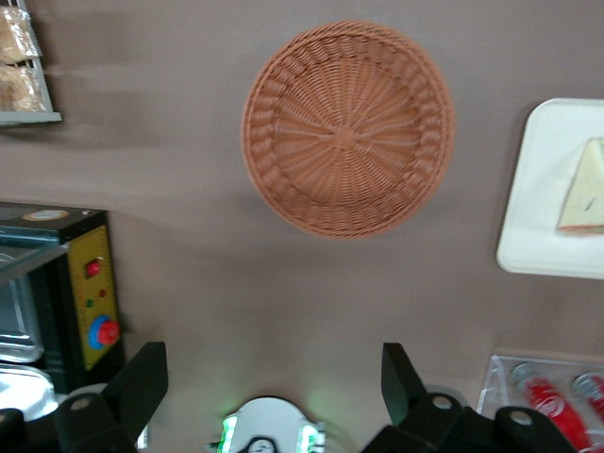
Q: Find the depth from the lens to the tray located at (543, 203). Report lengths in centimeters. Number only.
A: 56.2
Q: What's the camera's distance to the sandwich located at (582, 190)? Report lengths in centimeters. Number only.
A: 55.1
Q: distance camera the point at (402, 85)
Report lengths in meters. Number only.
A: 0.513
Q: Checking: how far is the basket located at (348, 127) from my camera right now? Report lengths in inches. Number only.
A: 21.4
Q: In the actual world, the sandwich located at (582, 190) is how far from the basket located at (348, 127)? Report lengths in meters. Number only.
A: 0.368
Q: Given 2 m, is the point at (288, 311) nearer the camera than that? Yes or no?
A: yes
